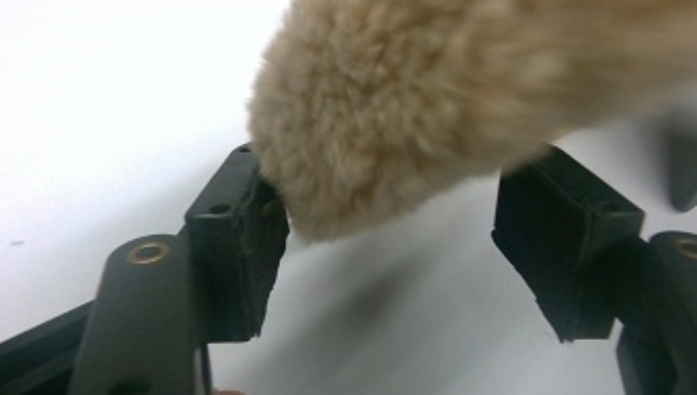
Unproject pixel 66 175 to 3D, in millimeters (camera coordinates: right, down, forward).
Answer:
(-86, -7, 139)

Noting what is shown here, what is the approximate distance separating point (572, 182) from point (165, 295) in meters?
0.073

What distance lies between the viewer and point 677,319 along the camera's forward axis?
2.31 inches

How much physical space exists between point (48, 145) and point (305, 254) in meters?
0.089

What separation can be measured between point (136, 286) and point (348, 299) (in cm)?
7.2

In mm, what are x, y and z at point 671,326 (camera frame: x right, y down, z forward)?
(45, 18, 60)

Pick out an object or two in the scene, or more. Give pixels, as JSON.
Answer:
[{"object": "tan fleece roll", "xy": [502, 68]}]

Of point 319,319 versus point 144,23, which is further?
point 144,23

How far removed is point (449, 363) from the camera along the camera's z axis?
0.125 m

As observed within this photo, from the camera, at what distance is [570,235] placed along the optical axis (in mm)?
79

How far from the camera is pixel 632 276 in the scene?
0.241 ft

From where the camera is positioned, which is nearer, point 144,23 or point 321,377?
point 321,377

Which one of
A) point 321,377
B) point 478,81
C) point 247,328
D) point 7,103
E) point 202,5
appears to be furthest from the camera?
point 202,5

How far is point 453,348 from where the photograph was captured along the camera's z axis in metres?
0.127

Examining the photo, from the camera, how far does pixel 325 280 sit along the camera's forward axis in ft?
0.434

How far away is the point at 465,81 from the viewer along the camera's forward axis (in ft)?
0.210

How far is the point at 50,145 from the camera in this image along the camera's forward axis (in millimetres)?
143
